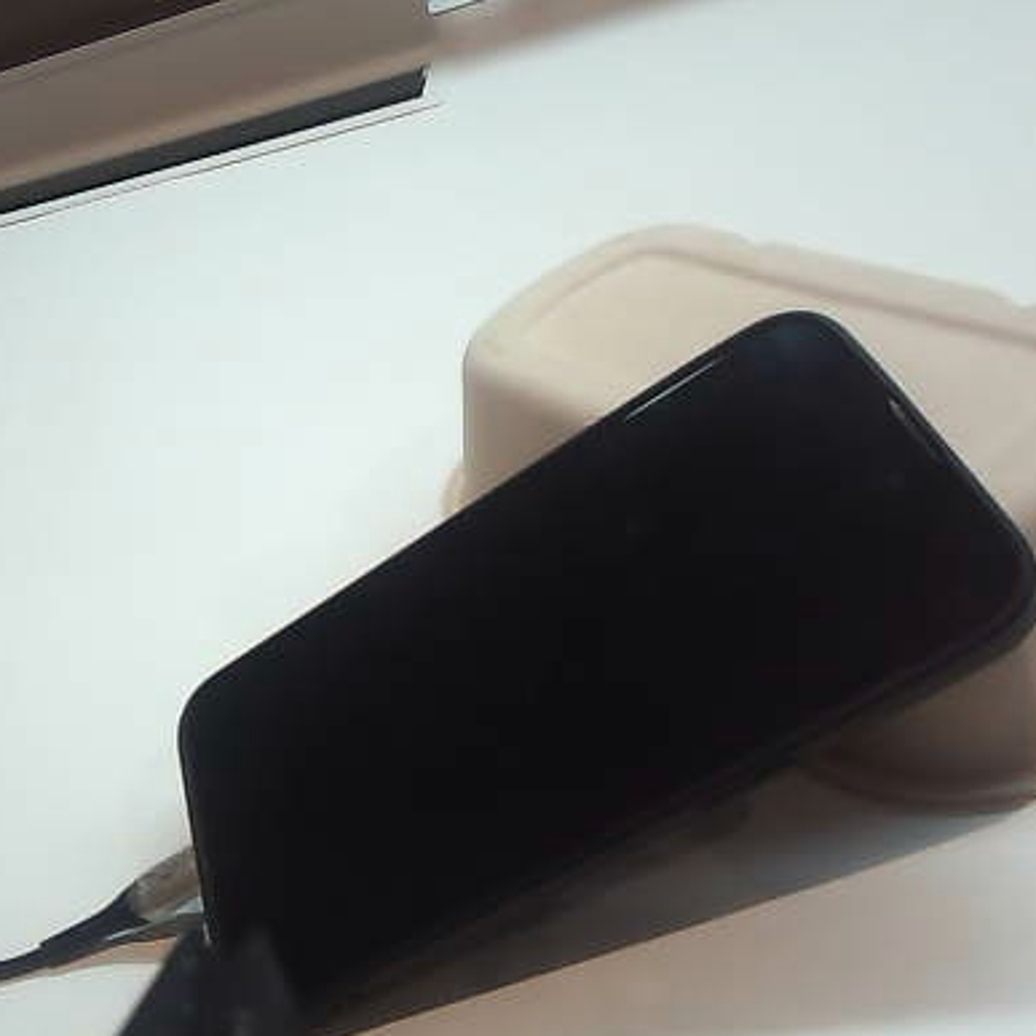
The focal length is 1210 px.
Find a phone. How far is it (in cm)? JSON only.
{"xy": [758, 558], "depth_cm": 21.7}
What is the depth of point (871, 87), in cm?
47.9
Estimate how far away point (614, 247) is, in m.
0.335
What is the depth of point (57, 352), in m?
0.536
